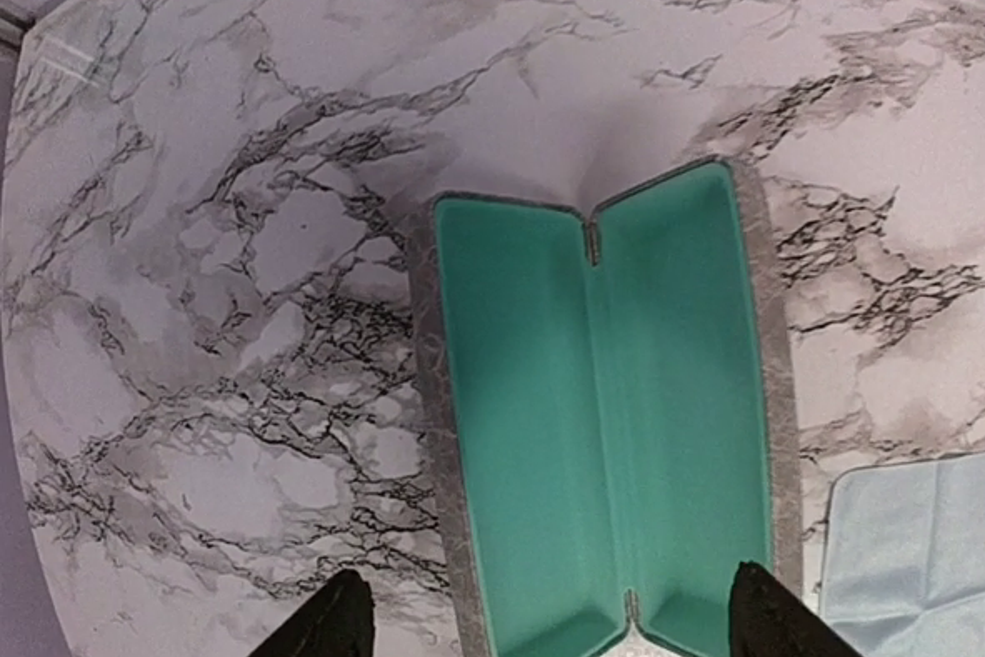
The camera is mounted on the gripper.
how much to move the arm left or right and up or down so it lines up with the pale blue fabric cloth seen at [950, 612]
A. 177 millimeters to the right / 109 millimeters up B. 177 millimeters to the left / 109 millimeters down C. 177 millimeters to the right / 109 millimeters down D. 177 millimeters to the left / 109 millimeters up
C
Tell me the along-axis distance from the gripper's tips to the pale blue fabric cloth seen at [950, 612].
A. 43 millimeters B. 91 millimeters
A
